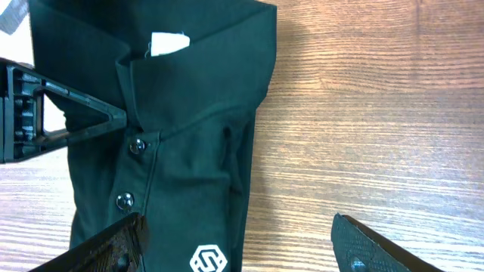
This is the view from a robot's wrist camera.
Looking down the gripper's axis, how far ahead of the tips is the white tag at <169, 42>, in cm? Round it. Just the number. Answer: 17
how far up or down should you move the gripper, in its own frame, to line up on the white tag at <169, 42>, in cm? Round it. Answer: 6 up
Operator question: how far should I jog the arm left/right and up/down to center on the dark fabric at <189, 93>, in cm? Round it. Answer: 4 left, then 2 up
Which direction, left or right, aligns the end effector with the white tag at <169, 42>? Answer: left
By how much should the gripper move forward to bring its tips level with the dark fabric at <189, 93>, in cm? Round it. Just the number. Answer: 13
